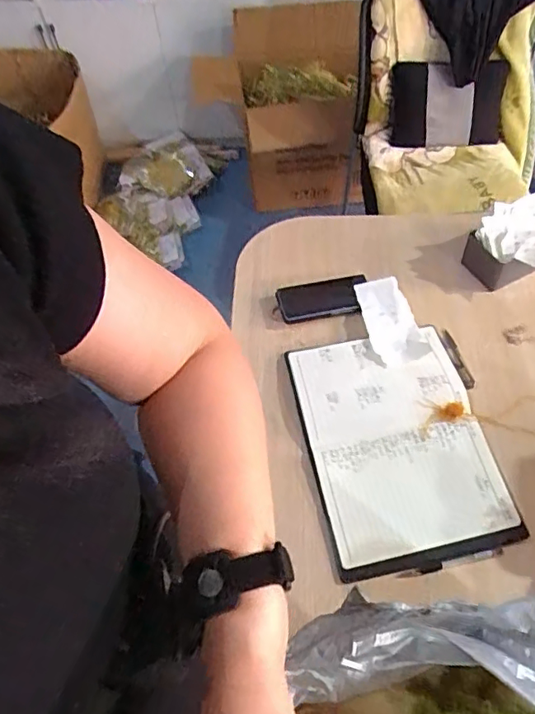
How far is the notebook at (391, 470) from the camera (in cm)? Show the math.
Opposite edges: (365, 339), (423, 570)
Real size across the line of sight ≈ 34.0 cm
Size in the image = √((423 - 365)² + (570 - 339)²) = 238 px
Focal length ≈ 550 px
Depth = focal length × real size / size in the image = 550 × 34.0 / 238 = 78.6 cm
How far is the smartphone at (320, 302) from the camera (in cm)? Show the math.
Opposite edges: (275, 297), (366, 281)
Real size across the line of sight ≈ 15.7 cm
Size in the image = √((366 - 275)² + (297 - 281)²) = 92 px
Depth = focal length × real size / size in the image = 550 × 15.7 / 92 = 93.9 cm
